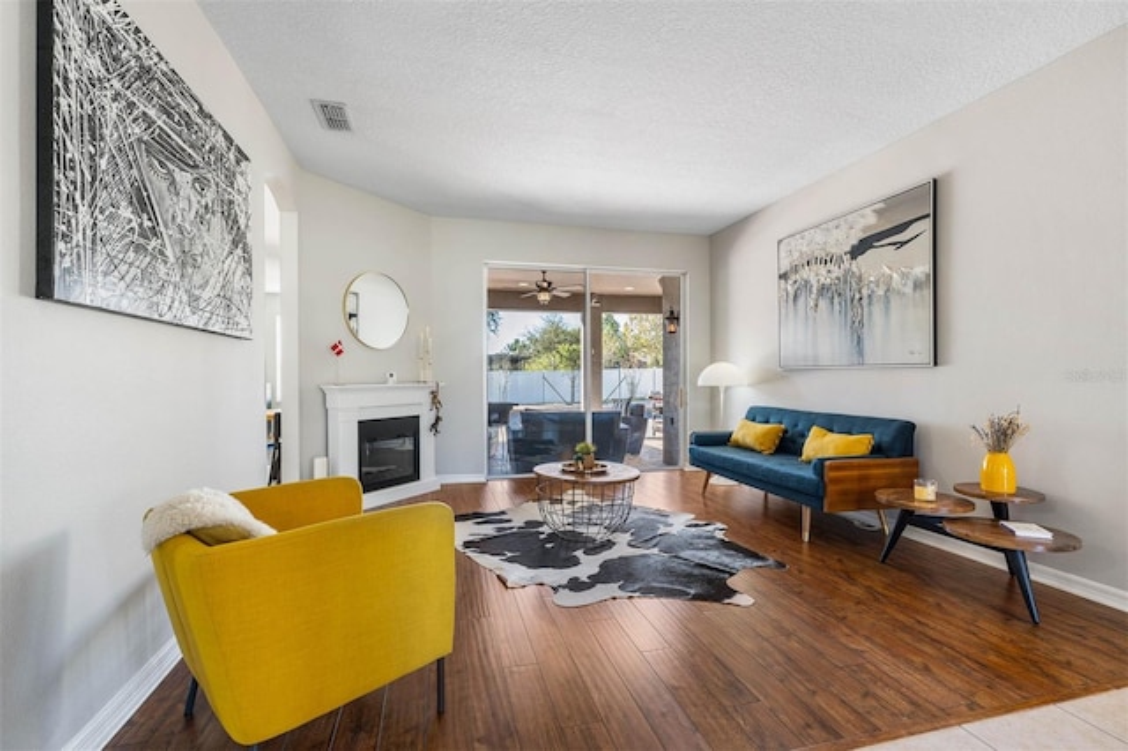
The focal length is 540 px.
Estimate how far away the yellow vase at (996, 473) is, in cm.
290.0
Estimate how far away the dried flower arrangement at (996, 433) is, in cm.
291.4
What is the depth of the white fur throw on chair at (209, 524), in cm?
148.4
